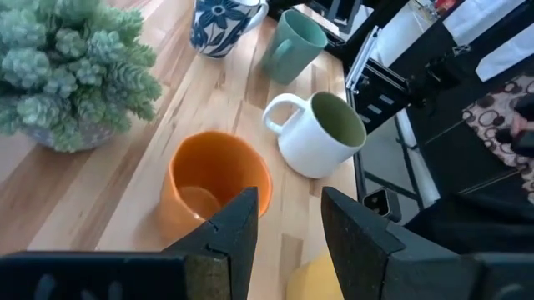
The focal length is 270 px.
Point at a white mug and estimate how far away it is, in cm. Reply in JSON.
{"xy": [321, 133], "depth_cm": 33.6}
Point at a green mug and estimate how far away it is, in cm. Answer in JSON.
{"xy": [299, 41], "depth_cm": 42.5}
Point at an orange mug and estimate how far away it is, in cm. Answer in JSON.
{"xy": [218, 166], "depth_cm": 27.1}
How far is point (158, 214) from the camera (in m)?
0.270
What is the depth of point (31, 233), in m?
0.213
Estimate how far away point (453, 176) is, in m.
2.127
